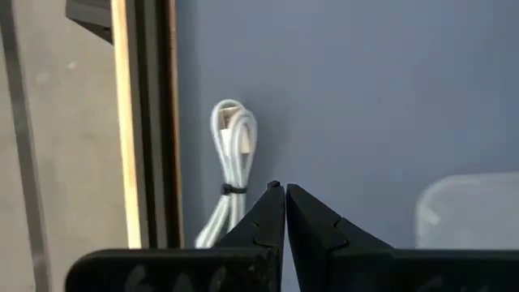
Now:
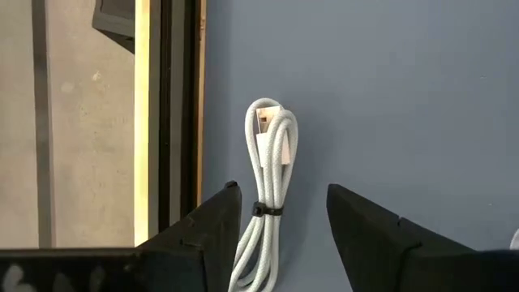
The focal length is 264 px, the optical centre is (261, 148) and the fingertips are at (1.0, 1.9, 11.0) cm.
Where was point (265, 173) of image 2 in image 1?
[230, 161]
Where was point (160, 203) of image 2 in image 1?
[149, 188]
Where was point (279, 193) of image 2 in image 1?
[243, 176]
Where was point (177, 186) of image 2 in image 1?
[161, 174]
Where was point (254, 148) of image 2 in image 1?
[219, 141]
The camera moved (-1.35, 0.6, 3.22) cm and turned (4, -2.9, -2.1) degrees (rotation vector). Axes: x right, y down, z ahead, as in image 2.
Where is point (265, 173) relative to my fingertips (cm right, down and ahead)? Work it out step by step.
Same point in image 1: (230, 161)
Lens distortion: small
With the camera's turn undone = (230, 161) rotated by (-4, 2.9, 2.1) degrees = (243, 179)
Parallax in x = 243 − 265 = -22 px
Pixels from centre = 243 − 261 = -18 px
Depth = (focal length × move right − pixels from centre × move ahead) ÷ parallax = (264 × (-1.35) − (-18) × 3.22) ÷ (-22) = (-356.4 − (-57.96)) ÷ (-22) = -298.44 ÷ (-22) = 13.6 cm
Right of the camera = (x − centre x) × depth ÷ focal length = (265 − 261) × 13.6 ÷ 264 = 0.2 cm
Down from the camera = (y − centre y) × depth ÷ focal length = (173 − 148) × 13.6 ÷ 264 = 1.3 cm
Offset = (right, down, depth) − fingertips = (0.2, 1.3, 13.6) − (1.0, 1.9, 11.0) = (-0.8, -0.6, 2.6) cm
Would closing now pinch that exact spot? no
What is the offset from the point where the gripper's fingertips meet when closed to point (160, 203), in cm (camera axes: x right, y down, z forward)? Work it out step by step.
Same point in image 1: (149, 188)
Lens distortion: small
With the camera's turn undone = (149, 188) rotated by (-4, 2.9, 2.1) degrees = (161, 202)
Parallax in x = 161 − 160 = 1 px, too small to triangulate
Depth by eye ≈ 13.7 cm
Right of the camera = (x − centre x) × depth ÷ focal length = (160 − 261) × 13.7 ÷ 264 = -5.2 cm
Down from the camera = (y − centre y) × depth ÷ focal length = (203 − 148) × 13.7 ÷ 264 = 2.9 cm
Offset = (right, down, depth) − fingertips = (-5.2, 2.9, 13.7) − (1.0, 1.9, 11.0) = (-6.2, 1.0, 2.7) cm
Would closing now pinch that exact spot? no
